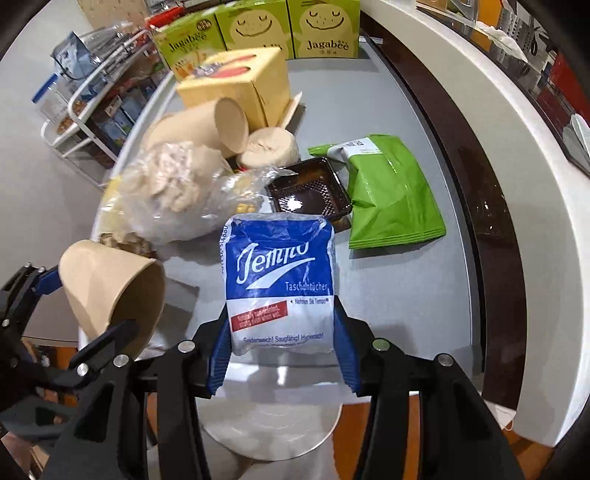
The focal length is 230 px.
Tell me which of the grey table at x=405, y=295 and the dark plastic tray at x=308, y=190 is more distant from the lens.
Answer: The dark plastic tray.
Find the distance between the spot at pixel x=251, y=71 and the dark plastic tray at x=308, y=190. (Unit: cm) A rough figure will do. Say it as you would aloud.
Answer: Twelve centimetres.
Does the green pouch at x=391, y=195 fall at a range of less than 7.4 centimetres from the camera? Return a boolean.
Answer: False
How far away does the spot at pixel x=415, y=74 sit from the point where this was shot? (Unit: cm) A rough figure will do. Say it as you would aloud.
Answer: Sixteen centimetres.
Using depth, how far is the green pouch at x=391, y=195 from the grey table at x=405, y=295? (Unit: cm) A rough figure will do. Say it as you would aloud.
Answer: Seven centimetres.
